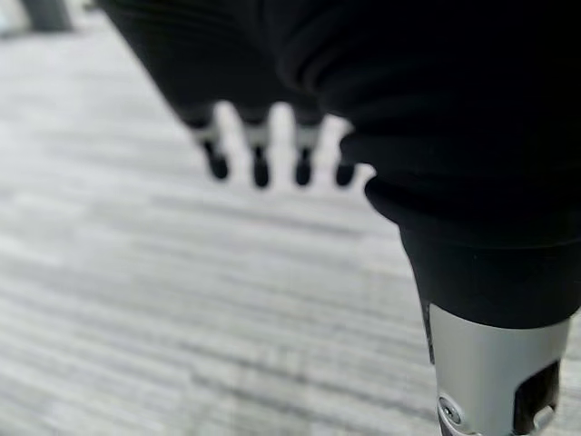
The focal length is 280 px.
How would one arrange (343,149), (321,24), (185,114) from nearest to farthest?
(321,24)
(343,149)
(185,114)

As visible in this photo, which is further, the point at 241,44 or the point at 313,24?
the point at 241,44

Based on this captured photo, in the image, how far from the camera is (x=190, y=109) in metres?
0.113

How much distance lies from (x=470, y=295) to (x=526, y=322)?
0.054 feet

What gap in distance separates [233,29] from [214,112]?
1.68 inches

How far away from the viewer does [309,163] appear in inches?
7.70

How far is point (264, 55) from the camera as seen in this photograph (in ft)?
0.299

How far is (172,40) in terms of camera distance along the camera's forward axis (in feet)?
0.282

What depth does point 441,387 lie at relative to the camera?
0.107m

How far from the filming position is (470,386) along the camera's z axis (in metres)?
0.096

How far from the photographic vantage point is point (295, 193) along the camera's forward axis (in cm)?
63.6

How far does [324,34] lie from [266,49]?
0.088 ft

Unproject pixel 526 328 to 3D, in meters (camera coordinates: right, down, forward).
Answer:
(0.066, 0.027, 0.082)

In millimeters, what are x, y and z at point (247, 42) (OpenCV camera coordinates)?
(-15, -59, 87)

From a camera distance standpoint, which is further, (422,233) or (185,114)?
(185,114)

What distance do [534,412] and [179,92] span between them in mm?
165

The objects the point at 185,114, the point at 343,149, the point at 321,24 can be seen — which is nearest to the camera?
the point at 321,24

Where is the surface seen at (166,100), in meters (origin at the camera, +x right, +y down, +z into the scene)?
(-0.050, -0.051, 0.109)

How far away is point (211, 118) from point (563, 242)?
128 millimetres

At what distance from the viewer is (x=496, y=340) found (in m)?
0.086

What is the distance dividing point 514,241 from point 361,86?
5.2 centimetres

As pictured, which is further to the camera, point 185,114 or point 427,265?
point 185,114

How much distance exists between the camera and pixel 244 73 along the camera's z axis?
0.322ft
